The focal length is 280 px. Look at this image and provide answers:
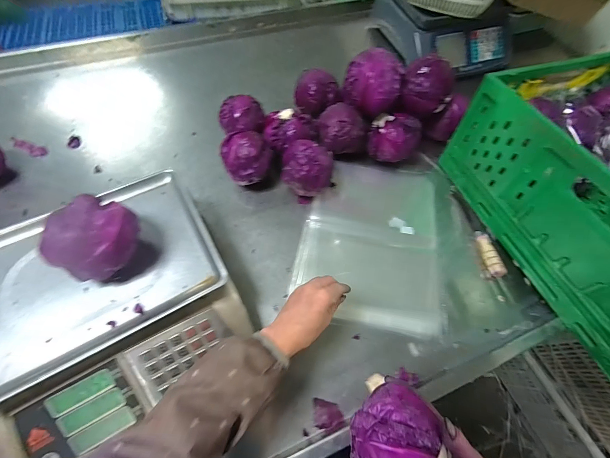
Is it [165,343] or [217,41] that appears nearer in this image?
[165,343]

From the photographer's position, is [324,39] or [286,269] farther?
[324,39]

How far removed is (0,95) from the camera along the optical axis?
67.1 cm

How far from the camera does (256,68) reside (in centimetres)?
79.7

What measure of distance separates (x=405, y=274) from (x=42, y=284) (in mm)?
584

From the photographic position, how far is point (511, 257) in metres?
0.545

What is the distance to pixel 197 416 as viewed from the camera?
252 millimetres

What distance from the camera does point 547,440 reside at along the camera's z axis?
1.020 metres

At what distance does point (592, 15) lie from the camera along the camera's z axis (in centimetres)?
81.2

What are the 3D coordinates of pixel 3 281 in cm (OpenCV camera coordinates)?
(-42.7, 7.5, 39.1)

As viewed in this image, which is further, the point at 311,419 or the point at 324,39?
the point at 324,39

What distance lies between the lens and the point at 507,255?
1.815 ft

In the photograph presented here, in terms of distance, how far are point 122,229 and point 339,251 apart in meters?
0.363

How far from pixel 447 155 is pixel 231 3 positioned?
1120 mm

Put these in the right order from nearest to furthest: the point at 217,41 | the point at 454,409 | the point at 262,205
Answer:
the point at 262,205, the point at 217,41, the point at 454,409

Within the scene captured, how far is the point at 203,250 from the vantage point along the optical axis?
421 mm

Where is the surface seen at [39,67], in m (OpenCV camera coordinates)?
(-0.701, -0.425, 0.728)

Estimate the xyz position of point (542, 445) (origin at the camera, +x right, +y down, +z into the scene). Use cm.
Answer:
(87.9, 80.2, 102.1)

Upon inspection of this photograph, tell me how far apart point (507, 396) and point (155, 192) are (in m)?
1.455

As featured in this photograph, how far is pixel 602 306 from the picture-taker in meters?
0.412

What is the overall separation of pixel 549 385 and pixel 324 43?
4.631ft

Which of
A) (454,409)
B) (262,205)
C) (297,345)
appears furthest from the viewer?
(454,409)

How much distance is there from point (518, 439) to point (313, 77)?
4.838 feet
